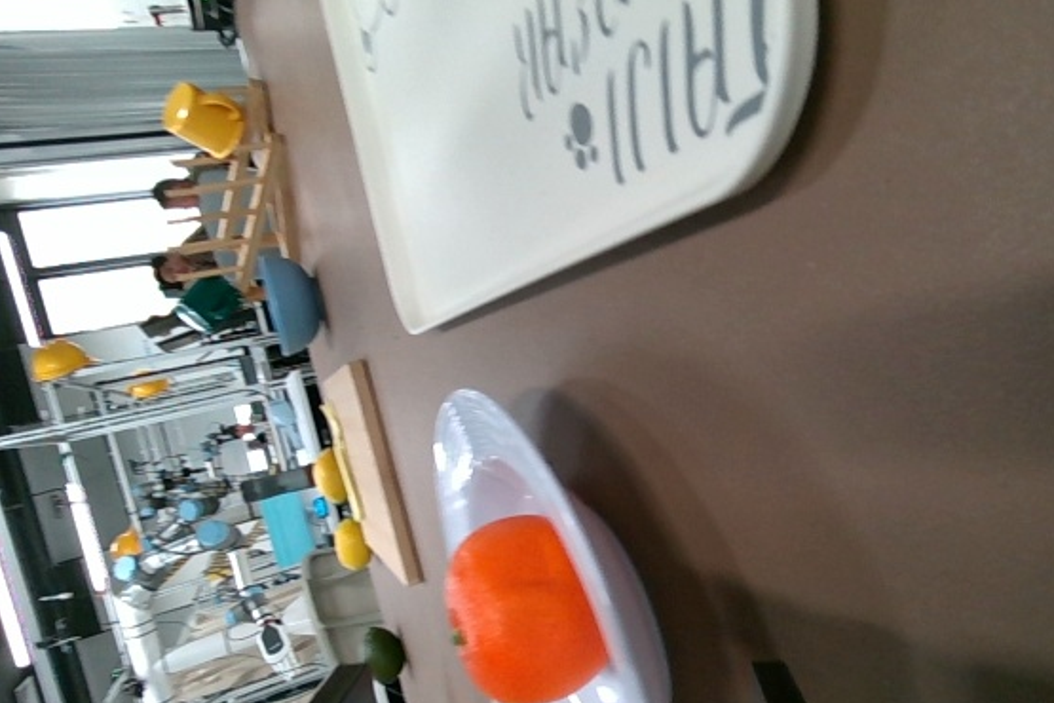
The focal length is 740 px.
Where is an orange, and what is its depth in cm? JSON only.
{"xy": [527, 637], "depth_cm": 26.5}
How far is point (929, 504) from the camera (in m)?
0.141
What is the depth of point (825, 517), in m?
0.169
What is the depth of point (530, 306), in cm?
30.1
